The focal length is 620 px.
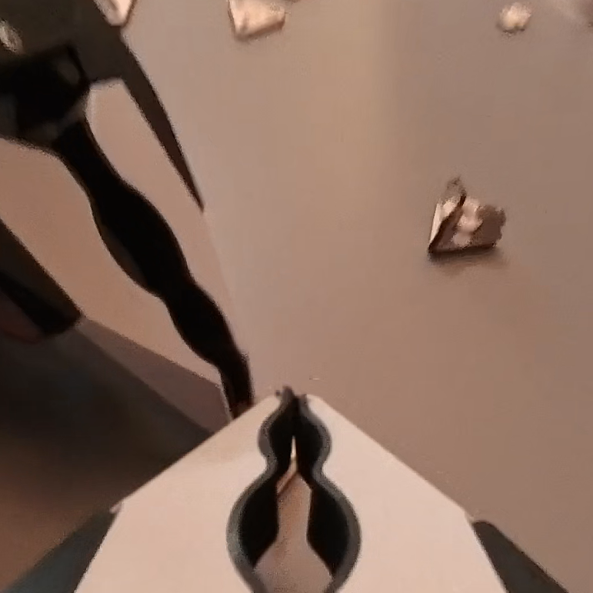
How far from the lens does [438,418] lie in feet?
0.693

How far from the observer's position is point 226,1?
1.202 ft

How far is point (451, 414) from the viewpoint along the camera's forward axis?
0.698 feet

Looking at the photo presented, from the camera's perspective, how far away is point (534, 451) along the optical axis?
20.6 cm

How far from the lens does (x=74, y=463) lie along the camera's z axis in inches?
7.24

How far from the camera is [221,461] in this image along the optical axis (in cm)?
10.3

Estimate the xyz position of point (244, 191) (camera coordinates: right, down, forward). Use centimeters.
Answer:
(-2.1, -3.9, 27.5)

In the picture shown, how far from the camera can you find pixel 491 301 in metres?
0.251

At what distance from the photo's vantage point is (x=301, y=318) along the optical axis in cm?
23.4

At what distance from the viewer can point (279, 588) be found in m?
0.164
